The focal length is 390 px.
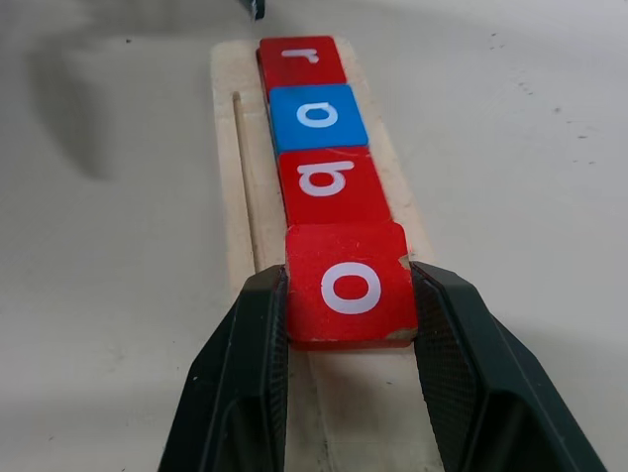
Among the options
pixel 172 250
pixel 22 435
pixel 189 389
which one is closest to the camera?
pixel 189 389

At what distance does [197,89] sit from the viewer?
0.503ft

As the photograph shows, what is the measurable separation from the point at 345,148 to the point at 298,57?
0.169 feet

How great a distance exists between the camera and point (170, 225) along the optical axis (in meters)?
0.12

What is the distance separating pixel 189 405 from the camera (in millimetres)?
58

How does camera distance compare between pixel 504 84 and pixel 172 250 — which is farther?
pixel 504 84

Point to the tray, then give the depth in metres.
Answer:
[233, 195], 0.126 metres

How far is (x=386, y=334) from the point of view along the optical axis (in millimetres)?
85

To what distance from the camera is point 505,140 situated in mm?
152

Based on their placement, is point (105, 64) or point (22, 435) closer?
point (22, 435)

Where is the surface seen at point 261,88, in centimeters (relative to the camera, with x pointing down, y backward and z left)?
(-5.8, -15.3, 2.1)

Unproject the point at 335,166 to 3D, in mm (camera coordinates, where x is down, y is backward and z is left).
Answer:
(-22, -123, -7)

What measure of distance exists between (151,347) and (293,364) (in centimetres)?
3.7

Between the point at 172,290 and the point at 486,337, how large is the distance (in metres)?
0.08

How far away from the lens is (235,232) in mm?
119

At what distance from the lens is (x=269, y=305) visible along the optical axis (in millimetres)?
76

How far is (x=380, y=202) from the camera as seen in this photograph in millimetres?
116

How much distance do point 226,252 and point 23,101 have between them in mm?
103
